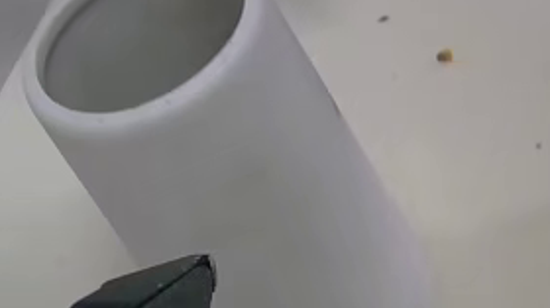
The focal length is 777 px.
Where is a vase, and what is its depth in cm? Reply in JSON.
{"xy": [226, 170], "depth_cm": 17.2}
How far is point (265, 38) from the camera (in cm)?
16.7
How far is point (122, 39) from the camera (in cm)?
18.6
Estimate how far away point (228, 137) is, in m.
0.167
